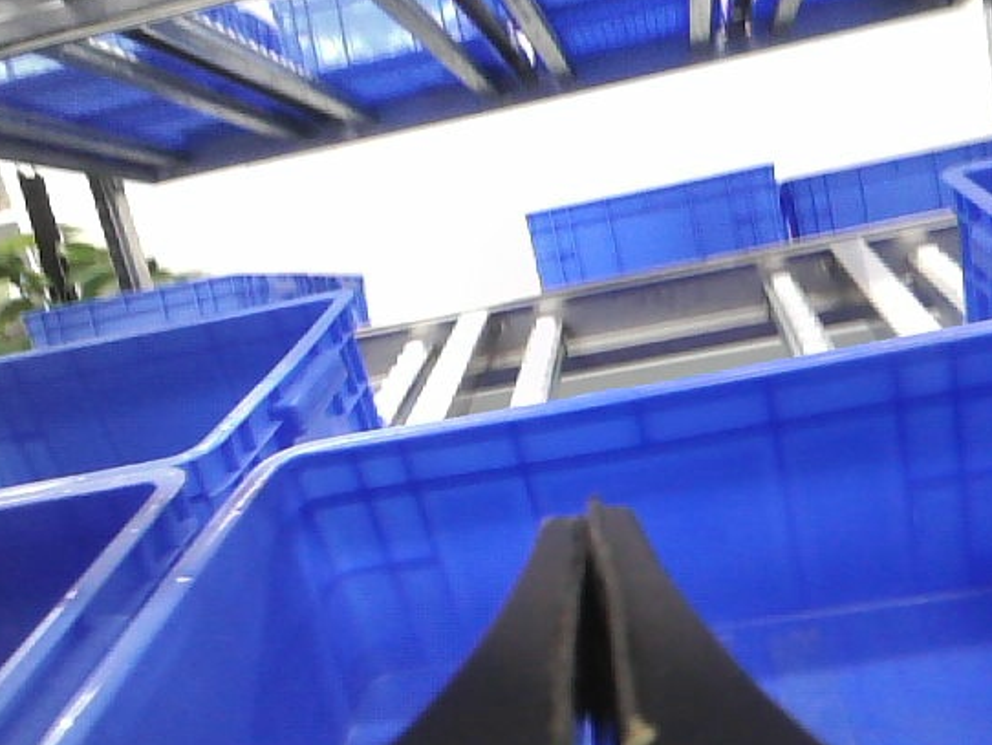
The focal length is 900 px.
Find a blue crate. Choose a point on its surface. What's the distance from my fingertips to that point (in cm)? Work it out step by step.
Where the fingertips would meet: at (594, 581), depth: about 11.7 cm
Blue crate: at (610, 237), depth: about 155.7 cm
Ahead = object depth - fingertip depth = 155.7 - 11.7 = 144.0 cm
Right of the fingertips: about 6.5 cm
Down from the fingertips: about -20.0 cm
Straight-line distance = sqrt(ahead^2 + right^2 + down^2) = sqrt(144.0^2 + 6.5^2 + (-20.0)^2) = 145.5 cm
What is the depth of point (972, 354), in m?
0.464
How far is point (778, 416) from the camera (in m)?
0.481
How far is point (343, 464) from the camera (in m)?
0.509
